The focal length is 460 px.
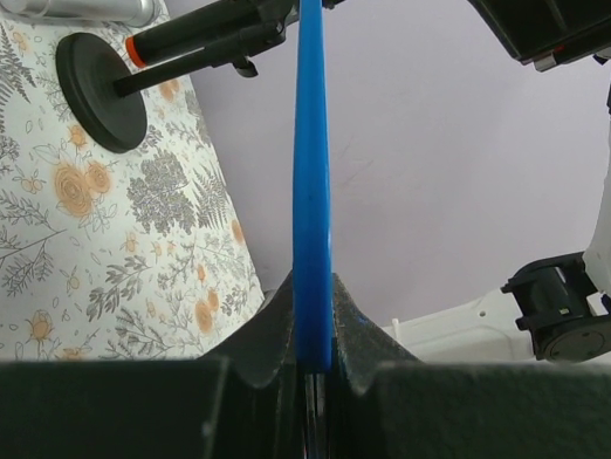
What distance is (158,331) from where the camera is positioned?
437 millimetres

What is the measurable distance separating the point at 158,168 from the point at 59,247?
0.206m

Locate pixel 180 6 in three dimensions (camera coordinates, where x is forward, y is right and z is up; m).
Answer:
(0.739, -0.201, 0.360)

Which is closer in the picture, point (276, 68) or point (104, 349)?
point (104, 349)

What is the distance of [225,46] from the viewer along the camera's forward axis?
417 millimetres

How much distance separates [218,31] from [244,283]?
370 millimetres

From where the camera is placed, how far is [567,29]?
19.7cm

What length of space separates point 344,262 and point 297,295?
0.717 metres

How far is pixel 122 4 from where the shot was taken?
47.4cm

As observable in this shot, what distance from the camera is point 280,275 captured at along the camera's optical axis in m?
0.823

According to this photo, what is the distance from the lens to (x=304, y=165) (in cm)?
9.3

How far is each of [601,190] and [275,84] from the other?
555 millimetres

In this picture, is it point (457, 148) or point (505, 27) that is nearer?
point (505, 27)

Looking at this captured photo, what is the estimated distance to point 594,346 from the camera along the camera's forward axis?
43.3 cm

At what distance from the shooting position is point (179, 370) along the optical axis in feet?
0.112

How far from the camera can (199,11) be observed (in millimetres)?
452

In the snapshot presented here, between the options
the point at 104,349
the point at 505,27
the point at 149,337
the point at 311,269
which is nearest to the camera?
the point at 311,269

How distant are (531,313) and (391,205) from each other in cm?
35.5

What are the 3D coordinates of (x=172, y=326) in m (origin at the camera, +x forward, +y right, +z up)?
(0.464, -0.133, -0.096)

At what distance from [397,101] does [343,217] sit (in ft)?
0.684

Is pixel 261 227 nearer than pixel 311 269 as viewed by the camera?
No

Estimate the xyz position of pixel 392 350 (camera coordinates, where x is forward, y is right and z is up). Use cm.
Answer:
(8.2, 1.6, -2.2)

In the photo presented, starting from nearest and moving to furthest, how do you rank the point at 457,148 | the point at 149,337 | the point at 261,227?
1. the point at 149,337
2. the point at 457,148
3. the point at 261,227
